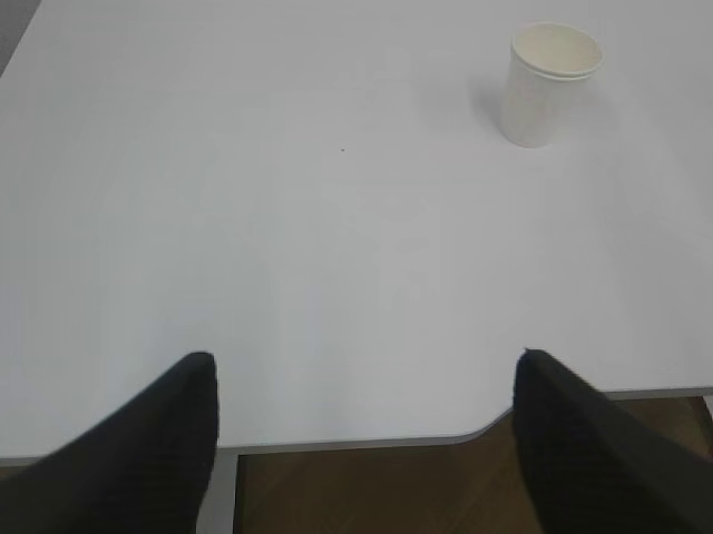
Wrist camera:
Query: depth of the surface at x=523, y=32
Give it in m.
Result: 0.466
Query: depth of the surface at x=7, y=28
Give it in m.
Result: 0.621
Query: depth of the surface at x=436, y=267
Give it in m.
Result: 0.424
